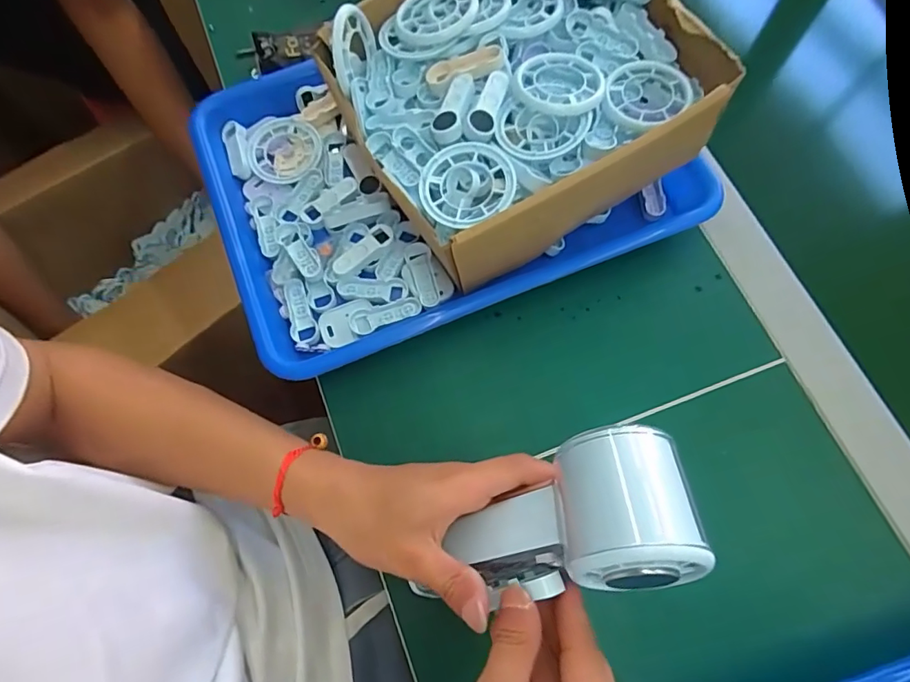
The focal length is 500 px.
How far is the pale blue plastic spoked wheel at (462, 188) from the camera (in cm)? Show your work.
Edge pixels: (418, 186), (518, 186)
Physical size: about 6.1 cm
Apparent size = 518 - 418 = 100 px
Depth = focal length * physical size / apparent size = 500 * 6.1 / 100 = 30.5 cm
